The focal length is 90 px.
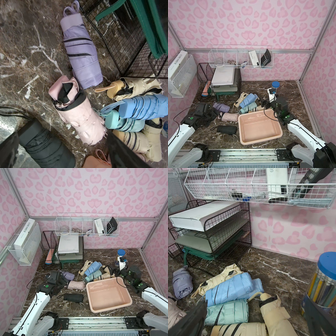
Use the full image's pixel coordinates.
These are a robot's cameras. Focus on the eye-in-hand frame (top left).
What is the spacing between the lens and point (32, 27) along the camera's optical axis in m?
0.18

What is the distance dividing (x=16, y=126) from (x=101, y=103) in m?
0.24

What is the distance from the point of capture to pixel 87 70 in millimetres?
221

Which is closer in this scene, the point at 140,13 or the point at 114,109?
the point at 140,13

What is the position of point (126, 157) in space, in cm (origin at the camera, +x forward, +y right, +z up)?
(7.6, 2.9, -4.9)

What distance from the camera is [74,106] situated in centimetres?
18.9

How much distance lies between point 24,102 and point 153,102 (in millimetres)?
348

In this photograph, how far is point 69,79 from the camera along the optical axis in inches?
9.47

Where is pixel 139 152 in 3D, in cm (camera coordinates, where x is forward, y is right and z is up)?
(40.2, 19.7, -23.7)

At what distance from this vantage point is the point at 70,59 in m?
0.22

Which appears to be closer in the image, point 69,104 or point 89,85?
point 69,104

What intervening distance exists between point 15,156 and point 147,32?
11.27 inches

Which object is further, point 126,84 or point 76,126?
point 126,84

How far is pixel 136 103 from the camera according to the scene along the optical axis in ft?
0.99

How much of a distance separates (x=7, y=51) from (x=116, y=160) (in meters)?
0.22

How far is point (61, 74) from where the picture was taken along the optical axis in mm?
227

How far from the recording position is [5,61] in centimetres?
15.4

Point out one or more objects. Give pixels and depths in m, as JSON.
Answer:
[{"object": "black umbrella", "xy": [46, 145], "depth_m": 0.185}]
